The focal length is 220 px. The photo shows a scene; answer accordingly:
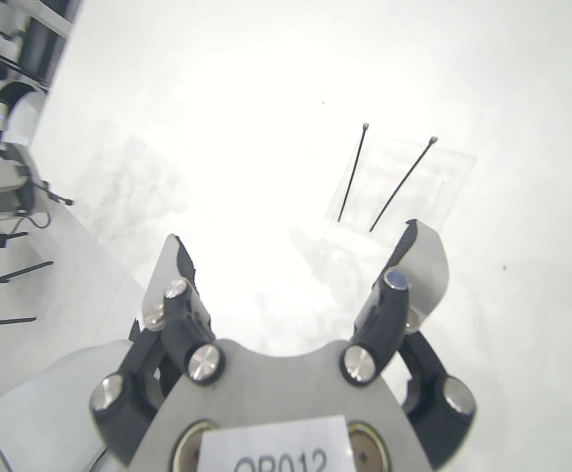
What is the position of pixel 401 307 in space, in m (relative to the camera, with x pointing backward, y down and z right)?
(-0.064, 0.027, 0.036)

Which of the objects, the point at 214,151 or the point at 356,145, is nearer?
the point at 356,145

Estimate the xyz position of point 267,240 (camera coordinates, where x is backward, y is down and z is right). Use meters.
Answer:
(-0.250, 0.019, -0.027)

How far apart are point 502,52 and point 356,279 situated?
0.246 meters

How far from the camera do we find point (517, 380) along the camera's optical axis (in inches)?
6.59

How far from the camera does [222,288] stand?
0.878ft

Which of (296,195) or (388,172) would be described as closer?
(388,172)

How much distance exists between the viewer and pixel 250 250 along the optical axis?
0.257 m

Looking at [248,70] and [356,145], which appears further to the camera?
[248,70]

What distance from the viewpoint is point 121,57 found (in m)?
0.345

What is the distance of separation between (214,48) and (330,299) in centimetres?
37.1

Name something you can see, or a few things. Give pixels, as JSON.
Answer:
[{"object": "clear glossy sheet", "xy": [452, 178]}]

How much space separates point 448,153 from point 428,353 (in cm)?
19.6

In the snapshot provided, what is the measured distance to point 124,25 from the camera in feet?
1.126

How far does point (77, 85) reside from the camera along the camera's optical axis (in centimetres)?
38.5

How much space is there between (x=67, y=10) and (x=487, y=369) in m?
2.449

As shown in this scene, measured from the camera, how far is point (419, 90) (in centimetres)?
20.2

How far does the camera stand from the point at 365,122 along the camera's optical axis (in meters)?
0.218
